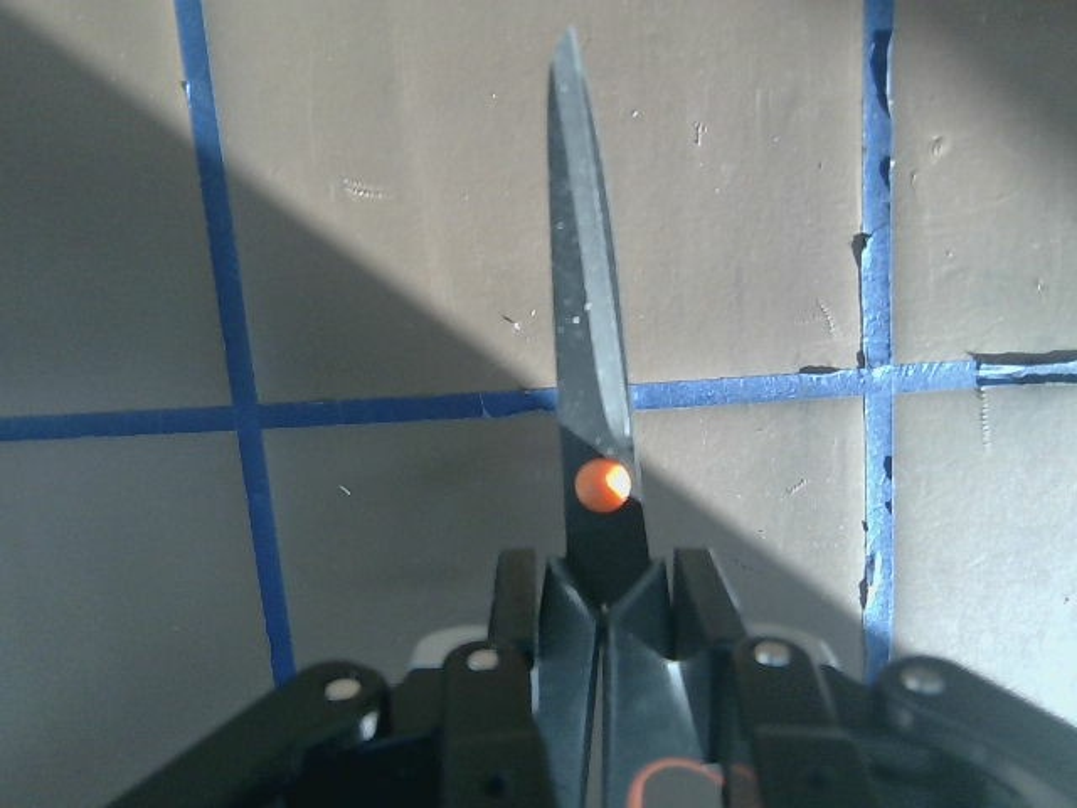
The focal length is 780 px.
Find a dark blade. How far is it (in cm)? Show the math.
Position in the image: (608, 542)
Endpoints: (554, 318), (618, 314)
Apparent size = sqrt((618 - 554)^2 + (318 - 314)^2) = 64 px
Physical size ≈ 1.2 cm
Depth = focal length * physical size / apparent size = 780 * 1.2 / 64 = 14.6 cm
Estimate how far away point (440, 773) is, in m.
0.09
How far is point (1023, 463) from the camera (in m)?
0.28
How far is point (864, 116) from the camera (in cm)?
26.6
